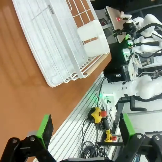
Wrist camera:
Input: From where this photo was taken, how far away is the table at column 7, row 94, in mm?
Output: Approximately 279 mm.
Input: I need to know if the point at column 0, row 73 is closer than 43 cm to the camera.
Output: Yep.
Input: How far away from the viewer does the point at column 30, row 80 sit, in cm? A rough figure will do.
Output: Approximately 35 cm.
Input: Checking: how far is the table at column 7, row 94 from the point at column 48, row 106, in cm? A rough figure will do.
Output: Approximately 15 cm.
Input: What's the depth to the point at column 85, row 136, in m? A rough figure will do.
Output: Approximately 0.67 m.
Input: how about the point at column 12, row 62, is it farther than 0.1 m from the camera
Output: Yep.
